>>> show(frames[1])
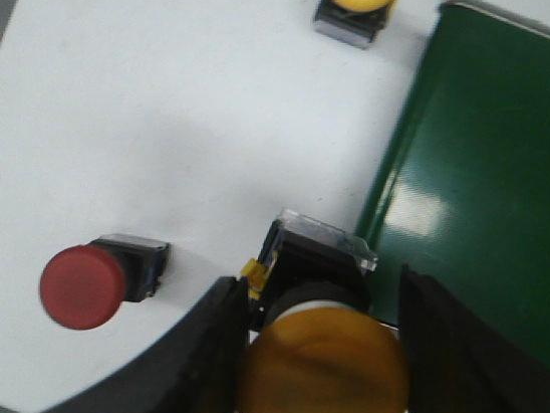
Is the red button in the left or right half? left
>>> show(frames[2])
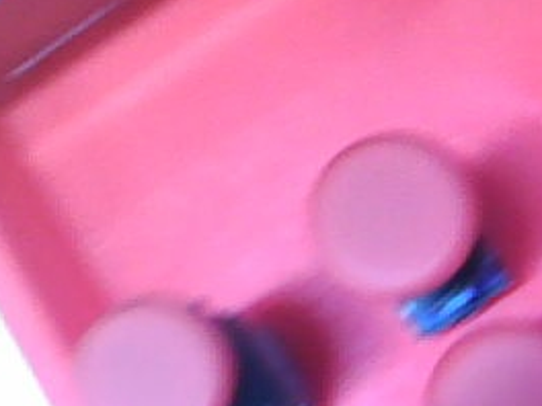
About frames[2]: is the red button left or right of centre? right
